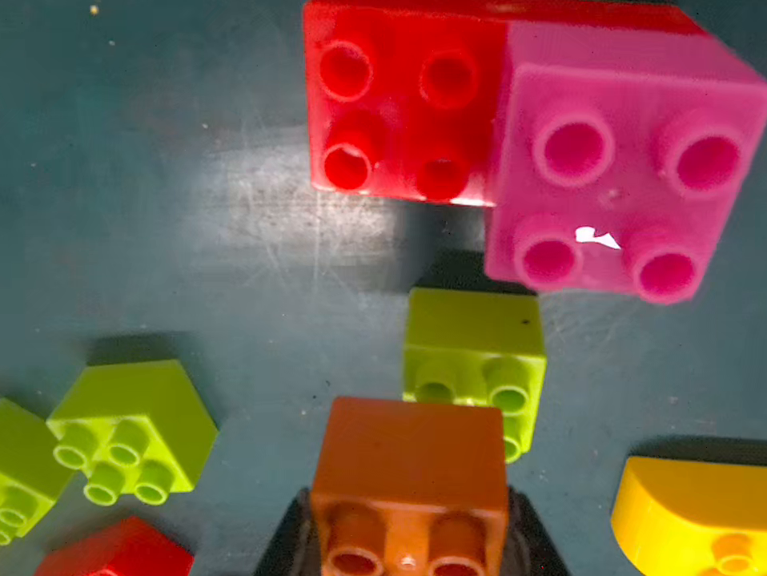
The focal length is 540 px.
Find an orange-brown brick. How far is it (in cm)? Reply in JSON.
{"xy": [407, 496], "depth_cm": 8.3}
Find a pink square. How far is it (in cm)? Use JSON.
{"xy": [632, 118], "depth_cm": 6.9}
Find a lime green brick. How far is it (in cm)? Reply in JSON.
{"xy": [476, 359], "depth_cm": 11.8}
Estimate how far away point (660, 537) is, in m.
0.15
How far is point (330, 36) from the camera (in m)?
0.09
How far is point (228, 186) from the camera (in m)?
0.13
